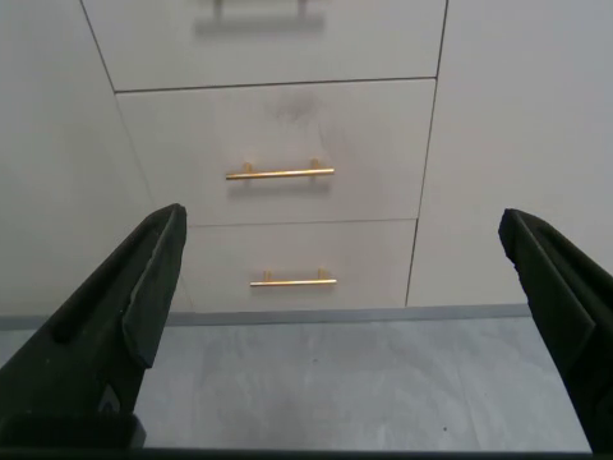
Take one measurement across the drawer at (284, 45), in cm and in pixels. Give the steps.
Actual span ≈ 38.9 cm
Opposite edges: (100, 45), (438, 45)
Span in the image = 438 - 100 = 338 px
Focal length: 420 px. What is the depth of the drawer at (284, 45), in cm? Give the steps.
Distance from the camera = focal length · actual span / span in the image = 420 · 38.9 / 338 = 48.3 cm
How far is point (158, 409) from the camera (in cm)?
80.8
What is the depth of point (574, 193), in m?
0.623
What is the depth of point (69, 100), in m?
0.522
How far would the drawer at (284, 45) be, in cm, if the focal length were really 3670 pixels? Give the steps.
Distance from the camera = focal length · actual span / span in the image = 3670 · 38.9 / 338 = 422.4 cm
